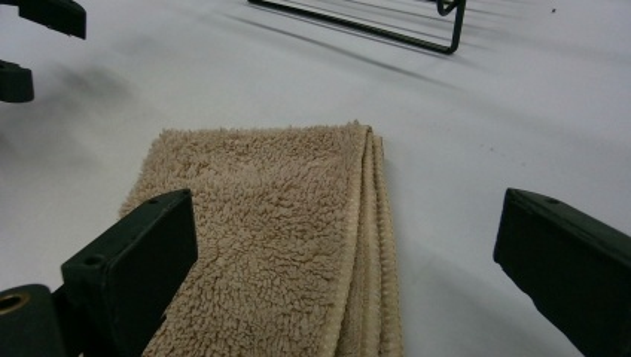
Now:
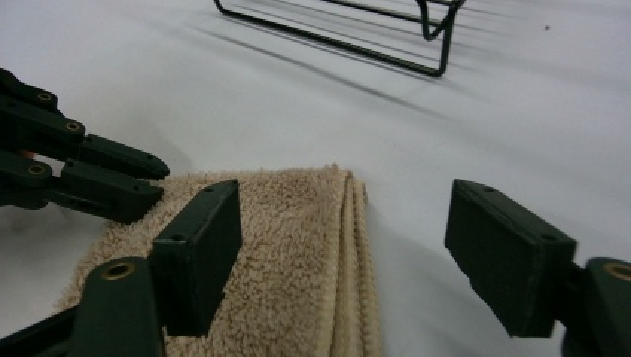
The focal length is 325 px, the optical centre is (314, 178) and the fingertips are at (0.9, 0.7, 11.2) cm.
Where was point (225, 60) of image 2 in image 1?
[252, 41]
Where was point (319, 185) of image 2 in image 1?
[342, 139]
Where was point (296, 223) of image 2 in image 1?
[322, 171]
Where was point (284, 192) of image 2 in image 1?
[312, 145]
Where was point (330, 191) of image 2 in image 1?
[353, 142]
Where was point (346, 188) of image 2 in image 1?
[366, 140]
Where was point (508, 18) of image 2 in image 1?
[517, 3]
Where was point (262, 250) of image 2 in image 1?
[291, 191]
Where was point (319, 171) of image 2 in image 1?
[342, 128]
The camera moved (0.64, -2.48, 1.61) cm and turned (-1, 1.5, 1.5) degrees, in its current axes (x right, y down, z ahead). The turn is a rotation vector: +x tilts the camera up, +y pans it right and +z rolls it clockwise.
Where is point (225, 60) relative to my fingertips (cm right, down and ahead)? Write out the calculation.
Match in image 1: (252, 41)
Lens distortion: small
With the camera's turn undone = (252, 41) rotated by (1, -1.5, -1.5) degrees = (239, 35)
Disparity in y = 35 - 60 = -25 px
Pixels from centre = 35 - 178 = -143 px
Depth = (focal length * move down - pixels from centre * move ahead) / disparity = (325 * (-2.48) - (-143) * 1.61) / (-25) = (-806 - (-230.23)) / (-25) = -575.77 / (-25) = 23.0 cm
Right of the camera = (x - centre x) * depth / focal length = (225 - 314) * 23.0 / 325 = -6.3 cm
Down from the camera = (y - centre y) * depth / focal length = (60 - 178) * 23.0 / 325 = -8.4 cm
From the fingertips = (right, down, depth) - fingertips = (-6.3, -8.4, 23.0) - (0.9, 0.7, 11.2) = (-7.2, -9.1, 11.8) cm
Would closing now pinch that exact spot? no
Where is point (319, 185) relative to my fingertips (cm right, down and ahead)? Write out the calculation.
Match in image 1: (342, 139)
Lens distortion: small
With the camera's turn undone = (342, 139) rotated by (1, -1.5, -1.5) degrees = (332, 133)
Disparity in y = 133 - 185 = -52 px
Pixels from centre = 133 - 178 = -45 px
Depth = (focal length * move down - pixels from centre * move ahead) / disparity = (325 * (-2.48) - (-45) * 1.61) / (-52) = (-806 - (-72.45)) / (-52) = -733.55 / (-52) = 14.1 cm
Right of the camera = (x - centre x) * depth / focal length = (319 - 314) * 14.1 / 325 = 0.2 cm
Down from the camera = (y - centre y) * depth / focal length = (185 - 178) * 14.1 / 325 = 0.3 cm
From the fingertips = (right, down, depth) - fingertips = (0.2, 0.3, 14.1) - (0.9, 0.7, 11.2) = (-0.7, -0.4, 2.9) cm
Would closing now pinch that exact spot? no
